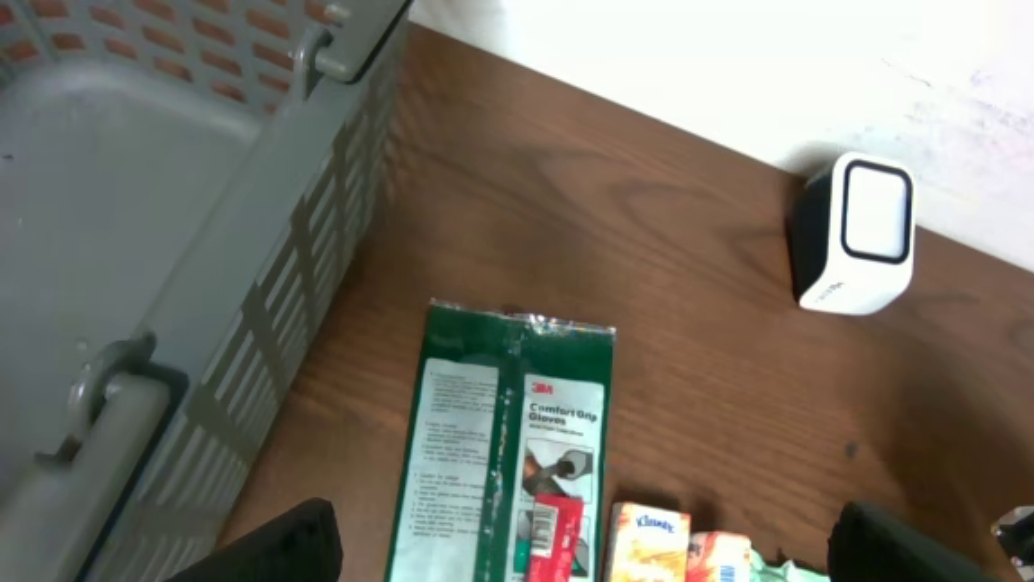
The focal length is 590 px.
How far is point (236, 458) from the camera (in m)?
0.27
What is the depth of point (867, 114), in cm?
51.3
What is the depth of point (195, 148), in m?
0.40
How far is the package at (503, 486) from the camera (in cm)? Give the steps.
Actual size ≈ 13.3 cm
Endpoints: (403, 474), (599, 499)
Size in pixels = √((599 − 403)² + (499 − 474)²) = 198 px
Distance = focal length × actual size ÷ size in pixels = 590 × 13.3 ÷ 198 = 39.6 cm
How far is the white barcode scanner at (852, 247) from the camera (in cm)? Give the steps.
Actual size ≈ 14.1 cm
Endpoints: (852, 154), (852, 314)
Size in pixels = 314 − 154 = 160 px
Distance = focal length × actual size ÷ size in pixels = 590 × 14.1 ÷ 160 = 52.0 cm
